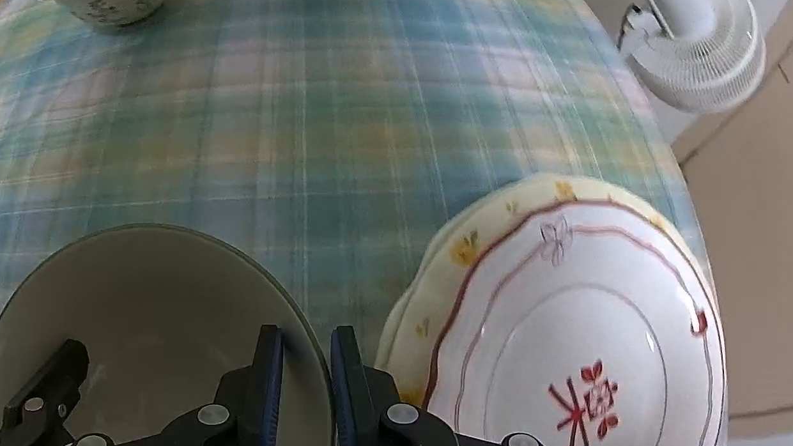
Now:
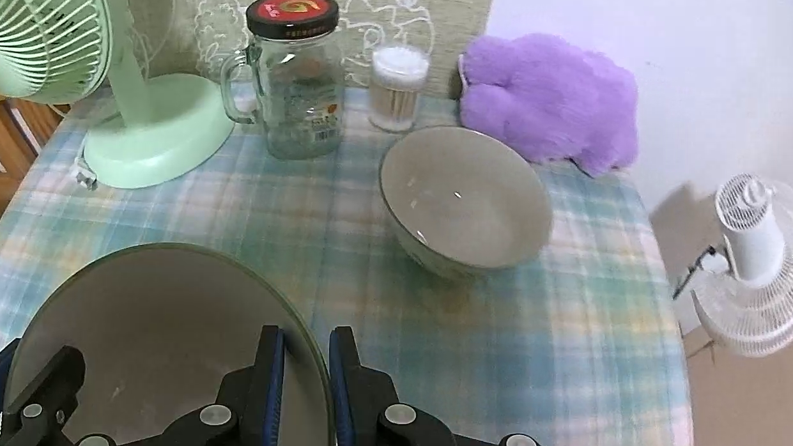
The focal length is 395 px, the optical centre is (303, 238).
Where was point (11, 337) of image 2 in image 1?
out of view
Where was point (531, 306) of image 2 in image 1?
out of view
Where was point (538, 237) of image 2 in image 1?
out of view
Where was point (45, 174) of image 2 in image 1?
[4, 10]
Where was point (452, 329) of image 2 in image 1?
out of view
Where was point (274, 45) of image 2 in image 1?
out of view
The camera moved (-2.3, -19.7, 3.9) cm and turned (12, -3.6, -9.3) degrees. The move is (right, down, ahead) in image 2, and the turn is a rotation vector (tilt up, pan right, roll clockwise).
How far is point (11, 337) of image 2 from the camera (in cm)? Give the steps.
Match in image 1: out of view, so can't triangulate
Estimated depth ~ 26.3 cm
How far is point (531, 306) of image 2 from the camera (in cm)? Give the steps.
Match in image 1: out of view, so can't triangulate
Estimated depth ~ 26.8 cm
